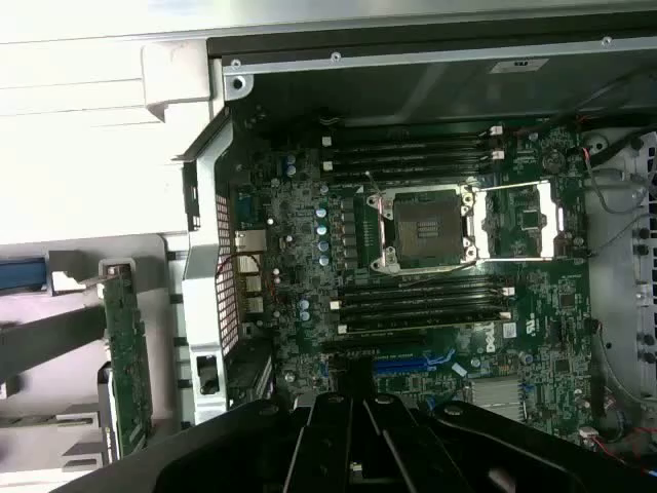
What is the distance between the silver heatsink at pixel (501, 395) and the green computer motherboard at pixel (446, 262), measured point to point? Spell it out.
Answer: thirteen centimetres
